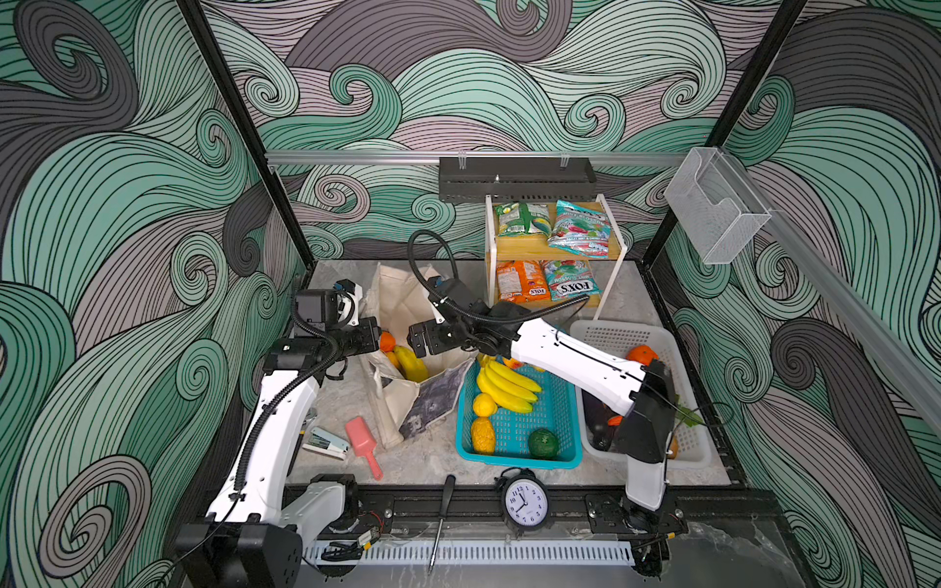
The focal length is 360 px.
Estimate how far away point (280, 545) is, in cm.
39.5
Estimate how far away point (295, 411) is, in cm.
46.7
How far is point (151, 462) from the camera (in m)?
0.649
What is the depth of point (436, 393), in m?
0.787
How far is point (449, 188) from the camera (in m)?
0.901
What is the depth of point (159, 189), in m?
0.661
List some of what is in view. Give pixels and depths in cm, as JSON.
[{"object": "orange fruit", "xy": [387, 344], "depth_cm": 96.2}, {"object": "red green candy bag", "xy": [578, 230], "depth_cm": 78.1}, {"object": "green yellow snack bag", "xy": [519, 217], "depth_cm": 80.0}, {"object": "black handled screwdriver", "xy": [451, 479], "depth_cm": 78.0}, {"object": "pink plastic scoop", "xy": [363, 439], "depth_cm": 83.0}, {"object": "black alarm clock", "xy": [525, 503], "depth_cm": 74.1}]
